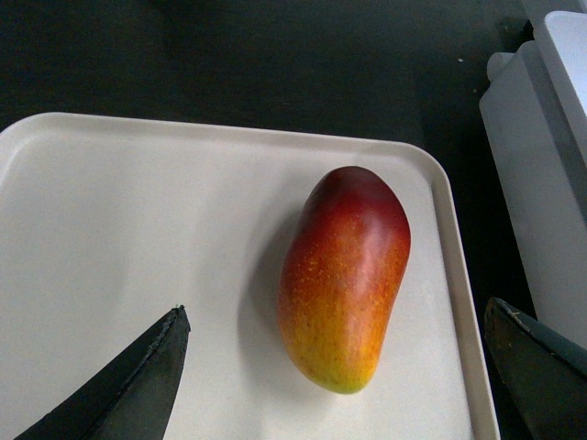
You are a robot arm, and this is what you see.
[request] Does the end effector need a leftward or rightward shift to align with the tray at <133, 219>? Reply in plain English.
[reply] Relative to my fingers, the tray at <133, 219> is on my left.
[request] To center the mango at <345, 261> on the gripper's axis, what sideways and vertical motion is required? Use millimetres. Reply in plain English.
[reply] The alignment correction needed for the mango at <345, 261> in the gripper's frame is 12 millimetres right and 30 millimetres down.
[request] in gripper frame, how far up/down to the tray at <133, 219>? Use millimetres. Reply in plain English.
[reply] In the tool frame, the vertical correction needed to align with the tray at <133, 219> is 42 millimetres down.
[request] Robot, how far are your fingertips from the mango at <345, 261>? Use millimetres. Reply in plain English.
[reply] The distance separating the mango at <345, 261> from the fingertips is 72 millimetres.
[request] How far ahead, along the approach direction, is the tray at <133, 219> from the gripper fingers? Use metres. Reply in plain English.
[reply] Only counting the approach direction, the tray at <133, 219> is forward of the fingertip plane by 0.127 metres.
